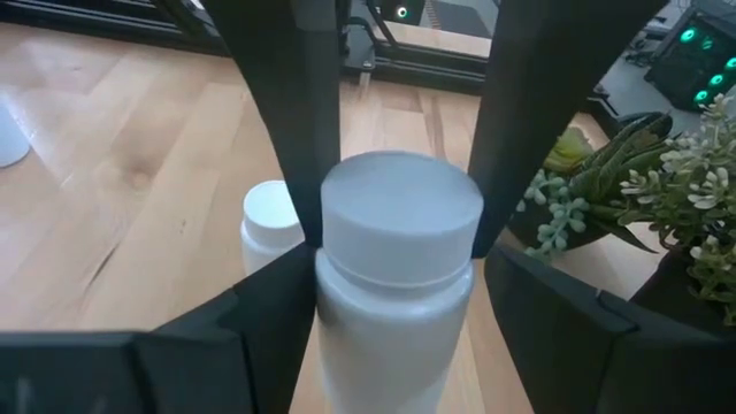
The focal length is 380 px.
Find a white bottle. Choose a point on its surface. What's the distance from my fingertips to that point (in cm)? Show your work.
Where the fingertips would meet: pixel (404, 271), depth ≈ 10.9 cm
White bottle: pixel (403, 201), depth ≈ 8.1 cm
Ahead = object depth - fingertip depth = 8.1 - 10.9 = -2.8 cm
Right of the fingertips ≈ -0.3 cm
Down from the fingertips ≈ -2.0 cm
Total distance = √(ahead² + right² + down²) = √((-2.8)² + (-0.3)² + (-2.0)²) = 3.5 cm
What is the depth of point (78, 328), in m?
0.208
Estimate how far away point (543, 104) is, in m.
0.072
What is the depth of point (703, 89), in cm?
248.7
